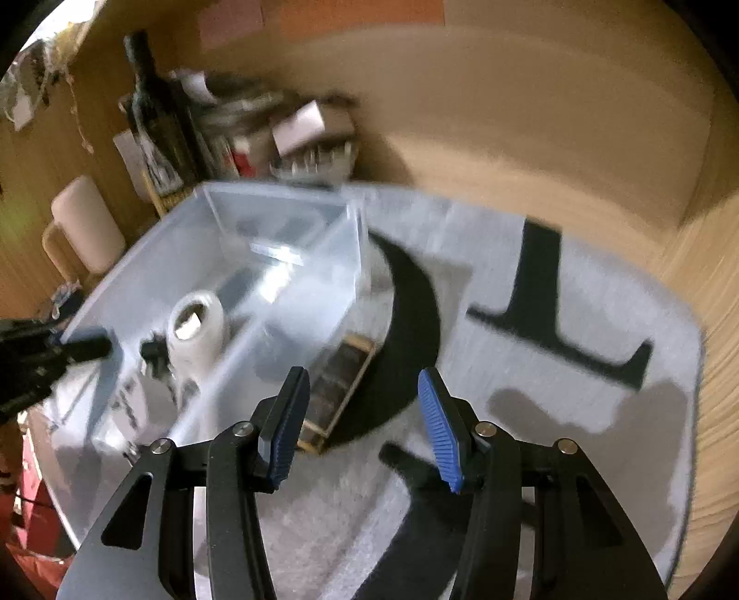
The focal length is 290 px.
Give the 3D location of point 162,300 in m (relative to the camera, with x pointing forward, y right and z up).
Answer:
(0.208, -0.177, 0.006)

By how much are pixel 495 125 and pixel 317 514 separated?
14.51 inches

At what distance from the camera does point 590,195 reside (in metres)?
0.228

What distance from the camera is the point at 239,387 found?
0.381ft

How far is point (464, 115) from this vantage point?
24.7 cm

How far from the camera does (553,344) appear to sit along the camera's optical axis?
170 mm

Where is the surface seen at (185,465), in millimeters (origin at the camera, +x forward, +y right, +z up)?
(63, -52, -47)

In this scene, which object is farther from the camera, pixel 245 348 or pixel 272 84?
pixel 272 84

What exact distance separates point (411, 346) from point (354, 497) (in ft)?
0.331

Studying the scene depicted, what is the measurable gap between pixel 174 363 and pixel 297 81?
36.7cm

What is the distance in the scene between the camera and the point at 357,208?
0.159 meters

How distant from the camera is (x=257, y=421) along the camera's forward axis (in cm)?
8.2

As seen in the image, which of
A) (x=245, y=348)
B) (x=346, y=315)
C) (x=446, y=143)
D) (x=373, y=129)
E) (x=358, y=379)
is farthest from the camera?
(x=373, y=129)

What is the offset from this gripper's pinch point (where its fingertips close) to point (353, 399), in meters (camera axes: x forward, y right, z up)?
(0.036, -0.007, -0.019)

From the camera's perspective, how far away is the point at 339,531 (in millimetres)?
115

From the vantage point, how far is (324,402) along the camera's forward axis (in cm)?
15.5

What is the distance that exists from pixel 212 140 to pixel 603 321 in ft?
1.490

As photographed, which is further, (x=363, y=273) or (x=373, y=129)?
(x=373, y=129)

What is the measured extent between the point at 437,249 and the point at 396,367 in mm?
115

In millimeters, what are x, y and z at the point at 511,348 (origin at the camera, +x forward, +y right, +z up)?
(174, 101, -28)

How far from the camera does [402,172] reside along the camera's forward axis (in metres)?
0.337

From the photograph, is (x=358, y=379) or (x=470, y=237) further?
(x=470, y=237)

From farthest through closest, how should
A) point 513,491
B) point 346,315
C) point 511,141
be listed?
1. point 511,141
2. point 346,315
3. point 513,491

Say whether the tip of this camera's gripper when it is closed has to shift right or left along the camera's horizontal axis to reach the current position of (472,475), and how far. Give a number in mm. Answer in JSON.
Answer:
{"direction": "right", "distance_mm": 28}

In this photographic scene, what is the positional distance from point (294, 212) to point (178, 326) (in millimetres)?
112

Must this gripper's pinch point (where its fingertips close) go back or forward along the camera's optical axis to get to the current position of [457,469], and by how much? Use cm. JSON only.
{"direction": "back", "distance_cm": 6.4}

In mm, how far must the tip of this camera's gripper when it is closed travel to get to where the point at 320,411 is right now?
40
